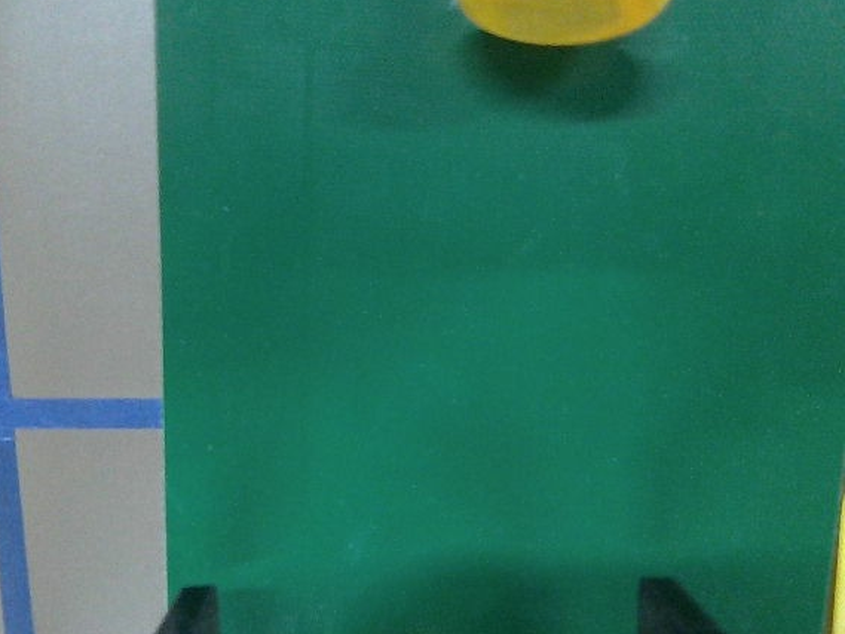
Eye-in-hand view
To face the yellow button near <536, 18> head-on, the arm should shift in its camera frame up.
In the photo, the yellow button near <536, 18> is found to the right of the gripper.
